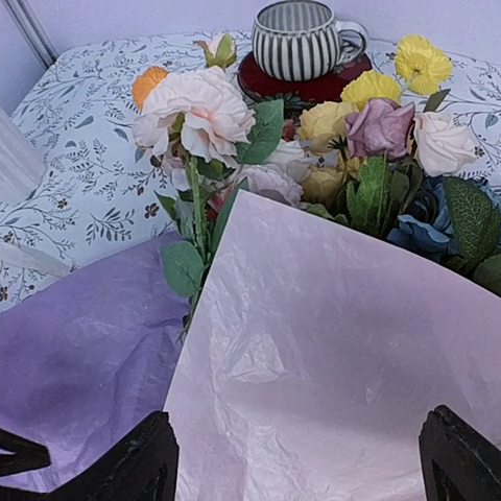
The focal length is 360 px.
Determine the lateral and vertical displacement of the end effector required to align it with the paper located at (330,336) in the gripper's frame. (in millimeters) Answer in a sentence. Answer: The sideways and vertical offset from the gripper's axis to the paper located at (330,336) is 16 mm to the right and 21 mm down.
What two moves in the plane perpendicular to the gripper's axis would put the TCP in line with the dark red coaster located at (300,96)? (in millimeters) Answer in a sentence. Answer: Go 7 mm to the right and 82 mm up.
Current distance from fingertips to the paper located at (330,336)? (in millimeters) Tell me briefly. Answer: About 74 mm from the paper located at (330,336).
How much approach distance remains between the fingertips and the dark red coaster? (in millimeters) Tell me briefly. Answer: The dark red coaster: 345 mm.
